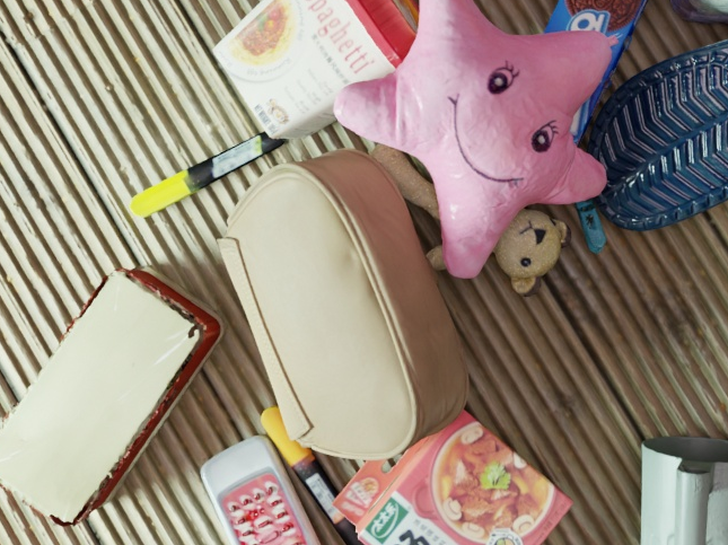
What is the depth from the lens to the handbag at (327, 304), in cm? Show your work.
Edges: (290, 163), (400, 454)
Physical size parallel to the image plane ≈ 21.2 cm
Apparent size = √((400 - 290)² + (454 - 163)²) = 311 px
Focal length ≈ 1040 px
Depth = focal length × physical size / apparent size = 1040 × 21.2 / 311 = 70.9 cm
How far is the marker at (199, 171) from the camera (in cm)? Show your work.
Edges: (131, 213), (277, 138)
Physical size parallel to the image plane ≈ 12.0 cm
Apparent size = √((277 - 131)² + (213 - 138)²) = 164 px
Depth = focal length × physical size / apparent size = 1040 × 12.0 / 164 = 76.1 cm
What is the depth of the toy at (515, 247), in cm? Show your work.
Edges: (370, 153), (570, 239)
Physical size parallel to the image plane ≈ 15.3 cm
Apparent size = √((570 - 370)² + (239 - 153)²) = 218 px
Depth = focal length × physical size / apparent size = 1040 × 15.3 / 218 = 73.0 cm
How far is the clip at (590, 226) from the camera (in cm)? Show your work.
Edges: (584, 201), (599, 253)
Physical size parallel to the image plane ≈ 3.9 cm
Apparent size = √((599 - 584)² + (253 - 201)²) = 54 px
Depth = focal length × physical size / apparent size = 1040 × 3.9 / 54 = 75.1 cm
